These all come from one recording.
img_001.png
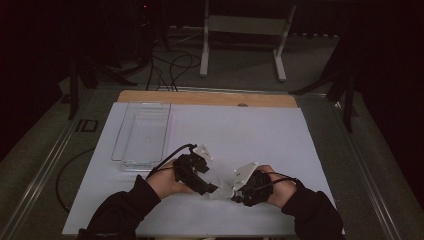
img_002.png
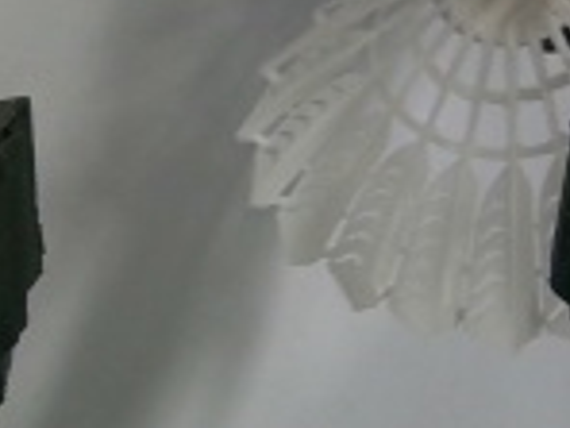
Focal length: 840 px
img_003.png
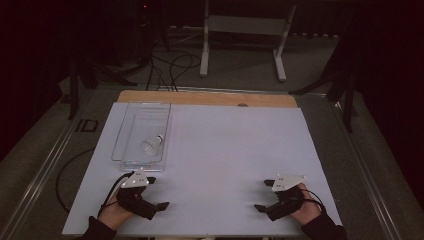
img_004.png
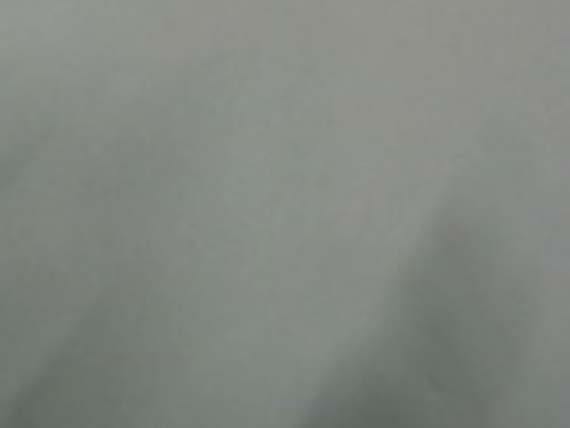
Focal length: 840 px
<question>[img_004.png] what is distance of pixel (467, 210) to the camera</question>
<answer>157 mm</answer>
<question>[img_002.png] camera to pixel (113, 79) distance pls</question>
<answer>202 mm</answer>
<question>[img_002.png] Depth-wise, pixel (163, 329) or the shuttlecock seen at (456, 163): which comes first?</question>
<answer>the shuttlecock seen at (456, 163)</answer>
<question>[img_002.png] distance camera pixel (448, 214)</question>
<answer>143 mm</answer>
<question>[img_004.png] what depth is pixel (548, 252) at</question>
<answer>157 mm</answer>
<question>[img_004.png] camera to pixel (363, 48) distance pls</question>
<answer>168 mm</answer>
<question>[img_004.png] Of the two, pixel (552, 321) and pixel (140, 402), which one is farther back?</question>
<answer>pixel (552, 321)</answer>
